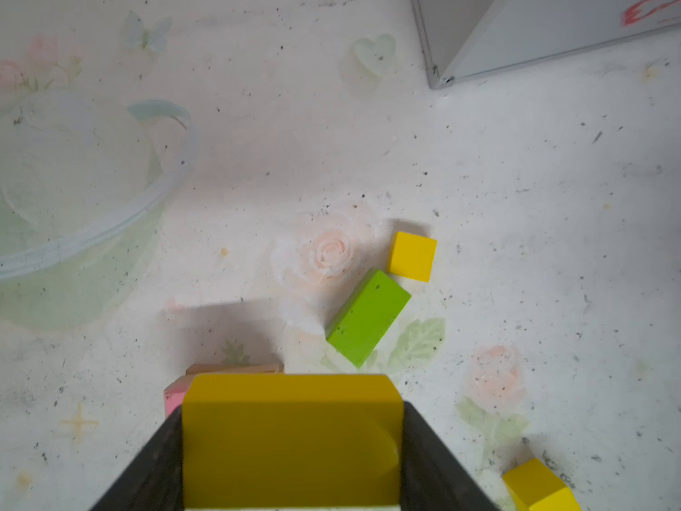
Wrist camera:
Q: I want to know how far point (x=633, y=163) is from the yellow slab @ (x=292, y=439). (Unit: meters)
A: It's about 0.321 metres.
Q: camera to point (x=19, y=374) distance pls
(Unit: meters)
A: The camera is 0.223 metres from point (x=19, y=374).
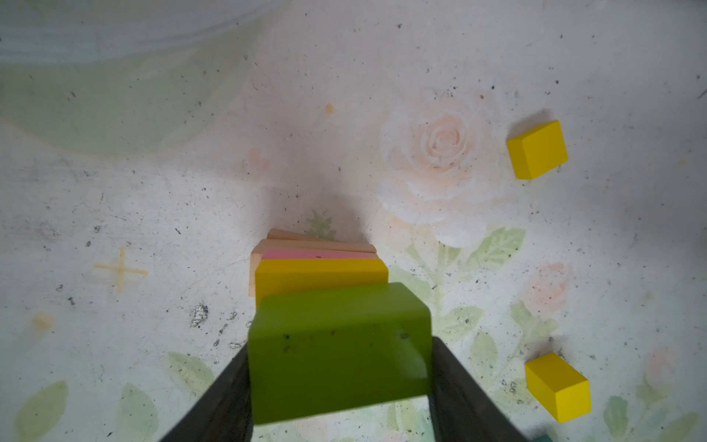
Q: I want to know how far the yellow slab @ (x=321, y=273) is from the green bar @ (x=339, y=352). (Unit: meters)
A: It's about 0.037 metres.
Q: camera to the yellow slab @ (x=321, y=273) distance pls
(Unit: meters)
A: The camera is 0.112 metres from the yellow slab @ (x=321, y=273).
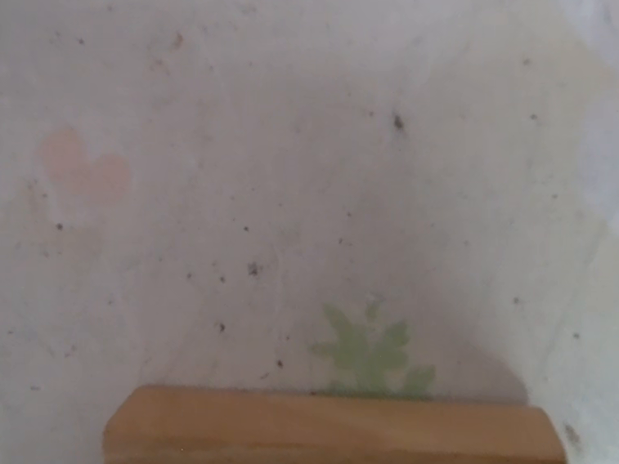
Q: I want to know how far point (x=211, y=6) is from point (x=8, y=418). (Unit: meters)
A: It's about 0.083 metres.
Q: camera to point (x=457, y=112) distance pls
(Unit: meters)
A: The camera is 0.092 metres from point (x=457, y=112).
